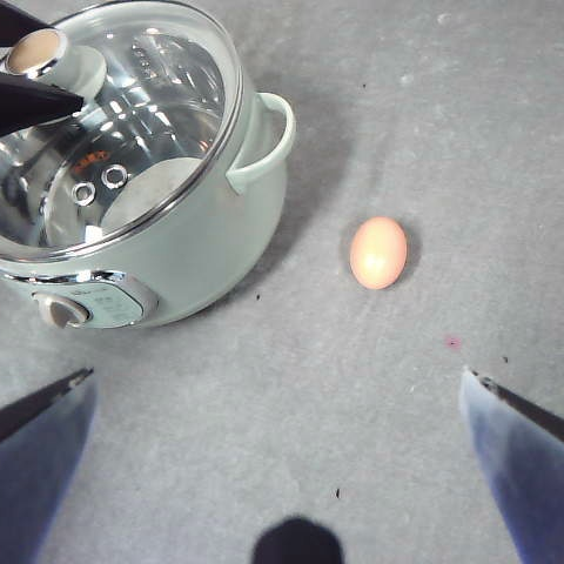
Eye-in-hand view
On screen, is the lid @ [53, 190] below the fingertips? No.
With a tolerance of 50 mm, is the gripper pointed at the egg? No.
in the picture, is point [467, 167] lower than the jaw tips No.
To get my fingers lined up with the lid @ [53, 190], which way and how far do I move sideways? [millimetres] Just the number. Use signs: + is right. -198
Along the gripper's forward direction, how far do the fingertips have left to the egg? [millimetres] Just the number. 263
